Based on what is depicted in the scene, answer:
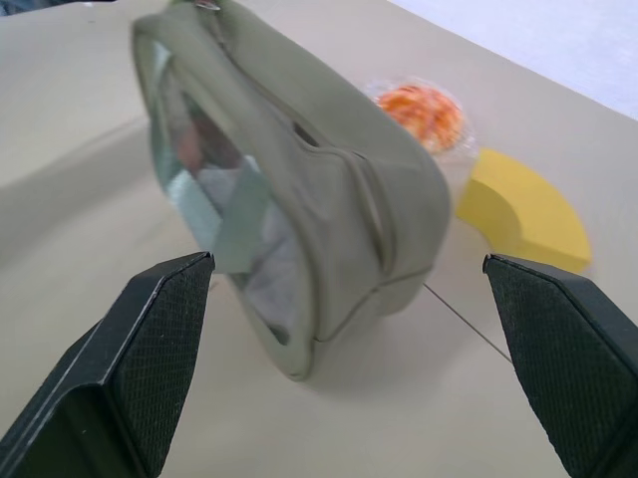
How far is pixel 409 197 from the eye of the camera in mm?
182

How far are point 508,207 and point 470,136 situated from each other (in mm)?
148

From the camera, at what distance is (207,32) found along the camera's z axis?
20.6 cm

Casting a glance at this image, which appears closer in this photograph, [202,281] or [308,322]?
[202,281]

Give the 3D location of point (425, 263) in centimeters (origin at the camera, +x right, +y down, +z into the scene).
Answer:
(5.8, 1.3, 20.8)

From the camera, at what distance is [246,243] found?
0.213 m

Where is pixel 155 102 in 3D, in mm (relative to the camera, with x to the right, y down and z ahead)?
(-106, -90, 259)

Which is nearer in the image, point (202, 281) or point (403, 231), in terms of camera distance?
point (202, 281)

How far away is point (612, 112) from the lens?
0.483 meters

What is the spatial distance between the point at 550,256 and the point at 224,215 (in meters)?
0.247

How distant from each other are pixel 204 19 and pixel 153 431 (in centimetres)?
21.4

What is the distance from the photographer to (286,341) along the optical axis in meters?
0.228

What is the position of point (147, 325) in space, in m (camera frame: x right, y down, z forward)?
(-0.028, 0.014, 0.065)

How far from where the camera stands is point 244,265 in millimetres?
225

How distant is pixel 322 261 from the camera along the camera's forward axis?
16.9 centimetres

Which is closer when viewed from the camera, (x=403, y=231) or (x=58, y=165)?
(x=403, y=231)

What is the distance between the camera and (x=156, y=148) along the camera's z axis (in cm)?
28.1

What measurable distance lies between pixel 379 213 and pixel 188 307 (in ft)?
0.370

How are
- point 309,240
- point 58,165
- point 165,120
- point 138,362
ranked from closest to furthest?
point 138,362
point 309,240
point 165,120
point 58,165

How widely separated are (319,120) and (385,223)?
0.199 feet

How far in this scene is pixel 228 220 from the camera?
0.212 meters

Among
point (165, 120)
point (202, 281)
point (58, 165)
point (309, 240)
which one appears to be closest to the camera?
point (202, 281)
